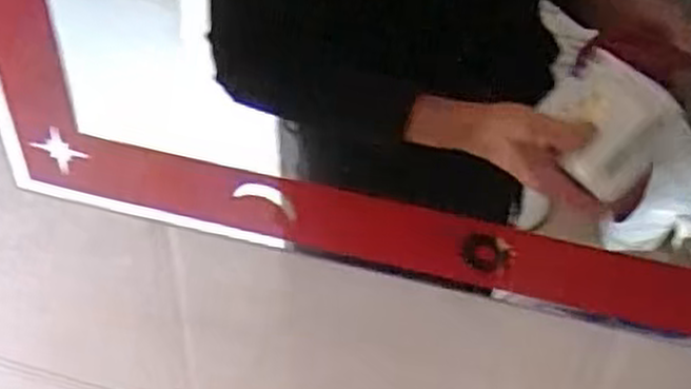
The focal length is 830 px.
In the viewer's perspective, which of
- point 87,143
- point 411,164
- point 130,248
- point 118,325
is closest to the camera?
point 87,143

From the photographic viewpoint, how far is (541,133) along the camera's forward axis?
2.067 feet

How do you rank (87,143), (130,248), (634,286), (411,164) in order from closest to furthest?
(634,286), (87,143), (130,248), (411,164)

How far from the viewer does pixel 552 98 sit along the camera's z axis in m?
0.679

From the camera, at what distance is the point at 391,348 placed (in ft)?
1.889

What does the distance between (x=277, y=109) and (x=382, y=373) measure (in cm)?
28.0

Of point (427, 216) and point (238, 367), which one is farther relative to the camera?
point (238, 367)

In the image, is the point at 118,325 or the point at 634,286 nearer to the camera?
the point at 634,286

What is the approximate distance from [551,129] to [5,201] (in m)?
0.391

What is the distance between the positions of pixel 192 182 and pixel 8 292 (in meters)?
0.223

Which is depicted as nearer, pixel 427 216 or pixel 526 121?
pixel 427 216

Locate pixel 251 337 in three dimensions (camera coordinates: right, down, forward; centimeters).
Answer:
(-6.6, 10.3, 60.3)

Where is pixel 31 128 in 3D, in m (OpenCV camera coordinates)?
(-0.189, -0.040, 0.528)

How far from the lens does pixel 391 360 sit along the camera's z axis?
0.584m

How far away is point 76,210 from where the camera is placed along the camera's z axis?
0.564 metres

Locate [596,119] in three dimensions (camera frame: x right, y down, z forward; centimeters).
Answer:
(19.7, -5.9, 63.3)

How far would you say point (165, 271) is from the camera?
1.900ft

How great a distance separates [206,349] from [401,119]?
248 millimetres

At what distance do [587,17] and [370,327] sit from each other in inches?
18.20

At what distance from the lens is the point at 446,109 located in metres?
0.668

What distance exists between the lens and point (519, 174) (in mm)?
663

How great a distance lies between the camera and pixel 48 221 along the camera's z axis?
1.908ft

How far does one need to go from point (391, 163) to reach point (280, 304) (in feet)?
0.699
